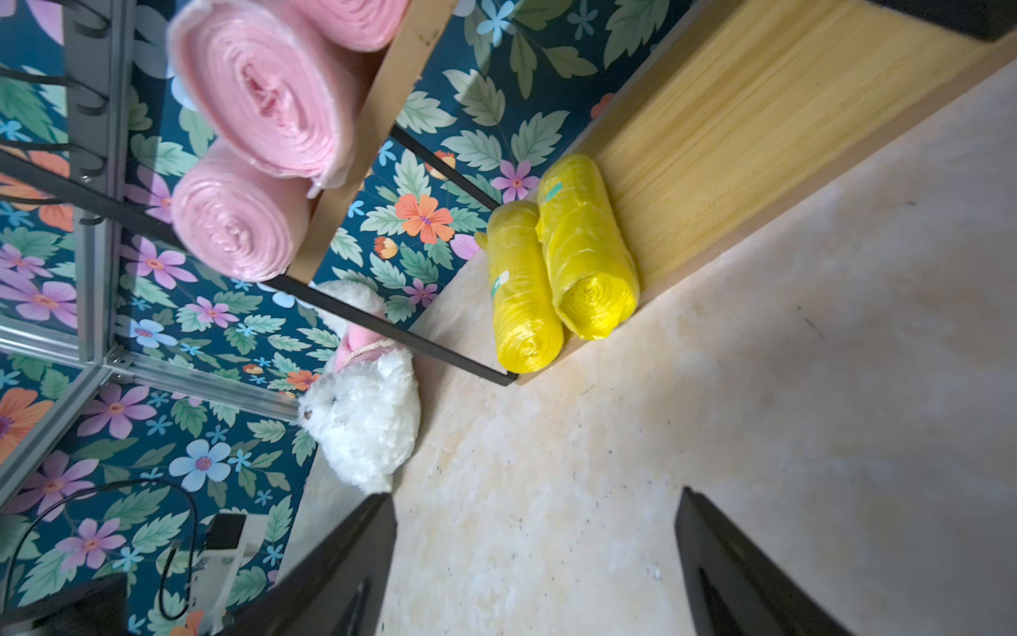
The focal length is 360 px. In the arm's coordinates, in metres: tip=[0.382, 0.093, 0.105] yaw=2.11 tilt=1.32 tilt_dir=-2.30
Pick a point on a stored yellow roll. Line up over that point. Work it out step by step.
Stored yellow roll: at (527, 325)
Going straight down, the gripper lands at: (722, 559)
Gap right in the picture ≈ -0.057 m
Gap up in the picture ≈ 0.118 m
Picture right, in the arm's axes = (cos(yaw), sin(yaw)) = (cos(2.11), sin(2.11)) = (-0.513, 0.858)
Picture up, in the arm's axes = (-sin(yaw), cos(yaw)) = (-0.858, -0.513)
Move = gap right × picture right + gap up × picture up = -0.057 × (-0.513, 0.858) + 0.118 × (-0.858, -0.513) = (-0.072, -0.109) m
Goal = tip + move = (0.382, 0.093) + (-0.072, -0.109) = (0.310, -0.016) m
Length of the move = √((-0.072)² + (-0.109)²) = 0.131 m
Lined up before the move (within 0.02 m)? 0.131 ≥ 0.02, so no
